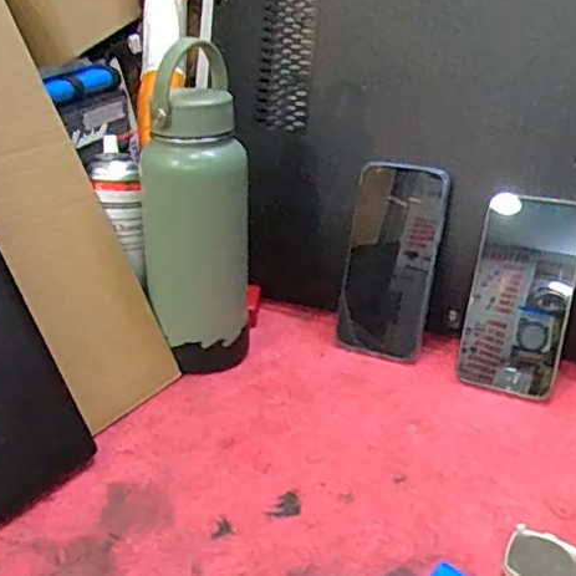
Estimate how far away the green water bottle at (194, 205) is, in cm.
60.0
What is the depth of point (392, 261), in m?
0.633
